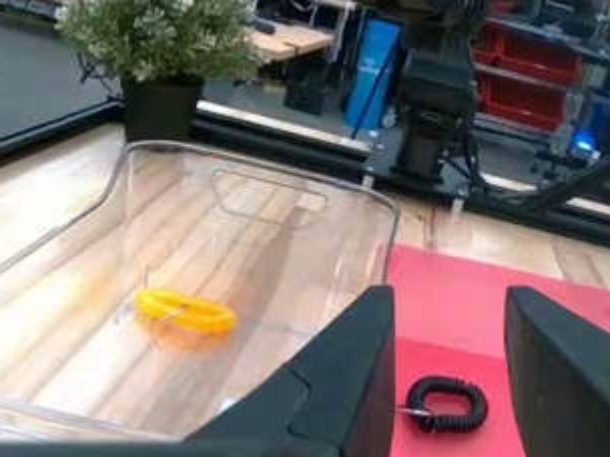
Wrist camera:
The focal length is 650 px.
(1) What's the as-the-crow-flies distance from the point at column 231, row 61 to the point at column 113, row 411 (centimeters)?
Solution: 44.9cm.
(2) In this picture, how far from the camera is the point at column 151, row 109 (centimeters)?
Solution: 73.3cm.
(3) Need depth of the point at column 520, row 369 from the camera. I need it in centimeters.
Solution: 9.3cm.
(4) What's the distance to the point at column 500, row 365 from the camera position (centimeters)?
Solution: 46.2cm.
